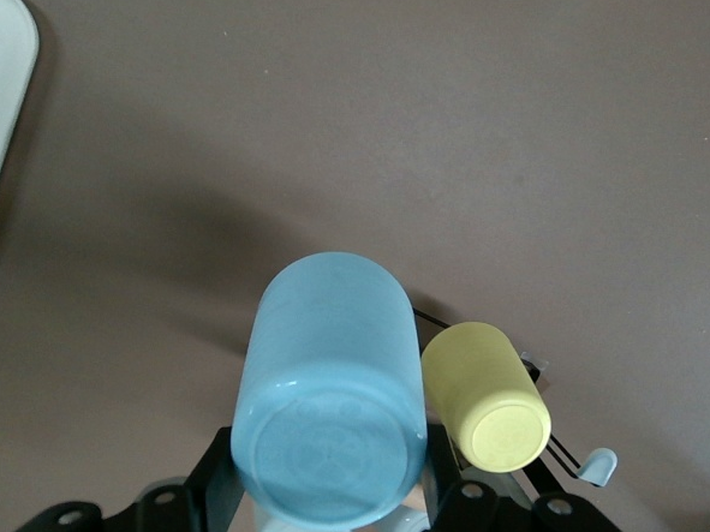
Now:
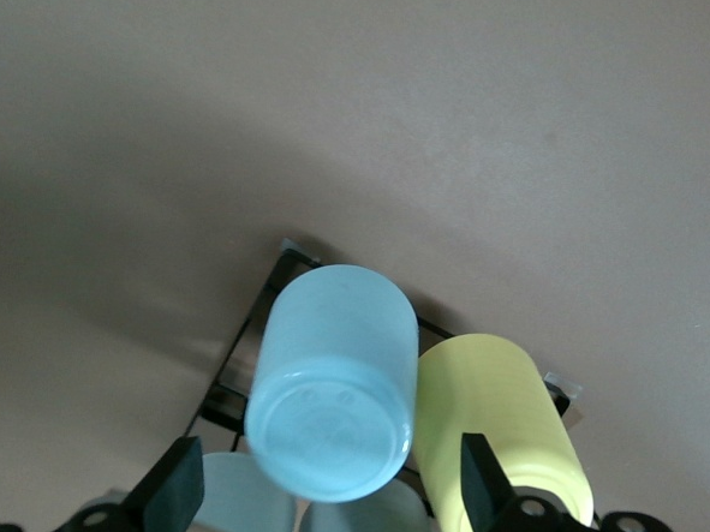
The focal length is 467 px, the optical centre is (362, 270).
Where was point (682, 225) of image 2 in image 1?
[616, 238]
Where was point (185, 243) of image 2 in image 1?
[251, 266]
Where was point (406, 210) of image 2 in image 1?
[416, 236]
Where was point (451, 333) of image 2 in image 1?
[449, 324]
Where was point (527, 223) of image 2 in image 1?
[505, 242]
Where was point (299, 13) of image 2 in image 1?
[337, 97]
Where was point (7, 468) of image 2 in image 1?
[109, 448]
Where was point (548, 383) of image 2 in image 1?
[523, 360]
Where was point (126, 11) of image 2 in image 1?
[209, 98]
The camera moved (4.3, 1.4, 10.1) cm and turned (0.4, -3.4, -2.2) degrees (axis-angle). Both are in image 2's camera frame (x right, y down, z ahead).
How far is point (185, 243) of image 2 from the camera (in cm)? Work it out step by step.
In image 1: (251, 266)
Lens distortion: small
With the camera's turn undone = (251, 266) rotated by (-0.4, 3.4, 2.2) degrees = (280, 266)
Parallax in x = 280 - 185 = 95 px
Pixels from centre = 280 - 362 = -82 px
Depth = (focal length * move right - pixels from centre * move ahead) / parallax = (467 * 4.3 - (-82) * 10.1) / 95 = (2008.1 - (-828.2)) / 95 = 2836.3 / 95 = 29.9 cm
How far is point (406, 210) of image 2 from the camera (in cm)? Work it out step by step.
In image 1: (416, 236)
Lens distortion: small
With the camera's turn undone = (416, 236) rotated by (-0.4, 3.4, 2.2) degrees = (445, 242)
Parallax in x = 445 - 406 = 39 px
Pixels from centre = 445 - 362 = 83 px
Depth = (focal length * move right - pixels from centre * move ahead) / parallax = (467 * 4.3 - 83 * 10.1) / 39 = (2008.1 - 838.3) / 39 = 1169.8 / 39 = 30.0 cm
